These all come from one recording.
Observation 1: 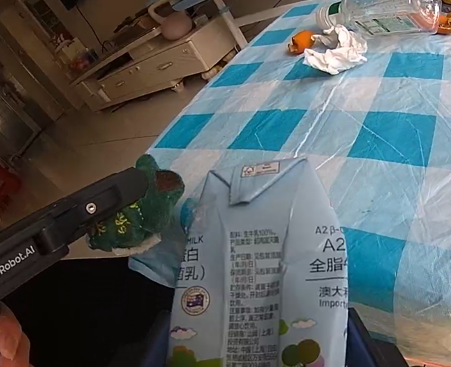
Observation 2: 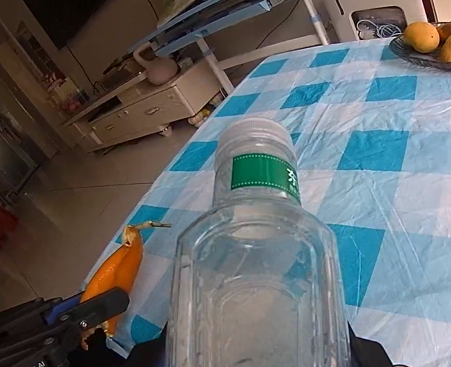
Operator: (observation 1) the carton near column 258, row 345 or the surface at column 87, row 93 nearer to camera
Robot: Going with the carton near column 258, row 345.
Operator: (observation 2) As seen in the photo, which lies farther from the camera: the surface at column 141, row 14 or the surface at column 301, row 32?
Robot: The surface at column 141, row 14 is deeper.
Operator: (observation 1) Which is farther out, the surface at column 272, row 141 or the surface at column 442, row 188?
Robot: Probably the surface at column 272, row 141.
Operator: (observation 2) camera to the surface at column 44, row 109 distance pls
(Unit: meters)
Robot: Maybe 3.569 meters.
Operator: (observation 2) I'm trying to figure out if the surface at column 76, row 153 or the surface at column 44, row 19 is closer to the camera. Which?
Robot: The surface at column 44, row 19 is nearer.
